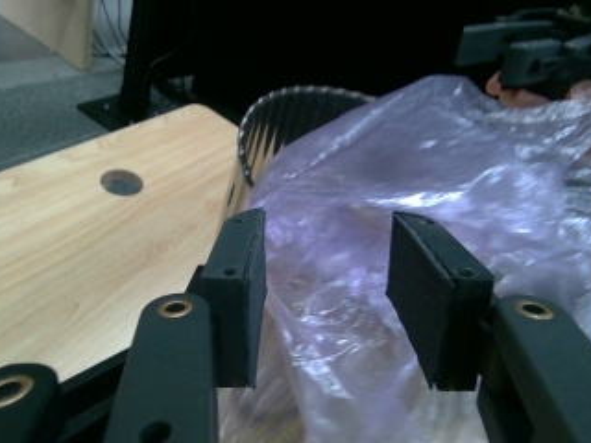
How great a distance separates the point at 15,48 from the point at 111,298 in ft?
6.39

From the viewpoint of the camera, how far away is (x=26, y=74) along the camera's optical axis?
165.7 centimetres

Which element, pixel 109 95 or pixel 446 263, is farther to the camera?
pixel 109 95

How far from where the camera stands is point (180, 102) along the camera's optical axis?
67.61 inches

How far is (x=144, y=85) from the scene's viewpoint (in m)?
1.60

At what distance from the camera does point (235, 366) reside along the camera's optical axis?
0.07 meters

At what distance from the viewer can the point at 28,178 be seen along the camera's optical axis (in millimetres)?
442

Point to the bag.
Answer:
(457, 185)

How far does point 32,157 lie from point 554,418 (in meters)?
1.60

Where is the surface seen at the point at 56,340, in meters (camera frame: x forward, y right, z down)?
(0.331, -0.200, 0.100)

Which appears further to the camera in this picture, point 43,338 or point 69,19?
point 69,19

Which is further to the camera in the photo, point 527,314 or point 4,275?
point 4,275

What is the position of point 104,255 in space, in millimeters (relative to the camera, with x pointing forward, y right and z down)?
(406, -196, 35)

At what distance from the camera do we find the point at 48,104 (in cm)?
157.0

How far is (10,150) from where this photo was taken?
1.32 meters

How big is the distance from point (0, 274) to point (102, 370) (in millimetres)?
378

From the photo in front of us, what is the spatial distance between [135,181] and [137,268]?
0.452 ft

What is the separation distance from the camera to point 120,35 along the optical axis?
1889mm
